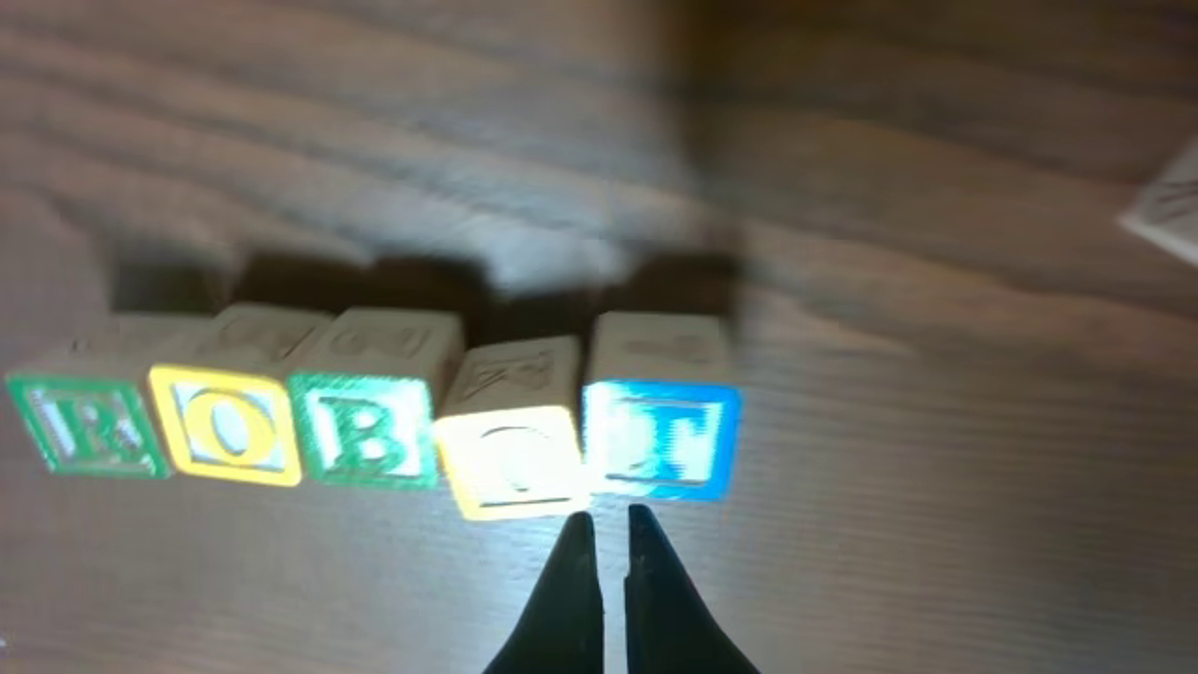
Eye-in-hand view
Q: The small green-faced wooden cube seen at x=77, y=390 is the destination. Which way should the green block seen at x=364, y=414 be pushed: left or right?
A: left
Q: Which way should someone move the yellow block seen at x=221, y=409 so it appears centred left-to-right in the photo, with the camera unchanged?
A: right
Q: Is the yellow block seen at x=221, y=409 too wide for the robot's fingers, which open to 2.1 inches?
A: no
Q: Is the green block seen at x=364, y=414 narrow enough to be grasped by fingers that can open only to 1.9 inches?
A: yes
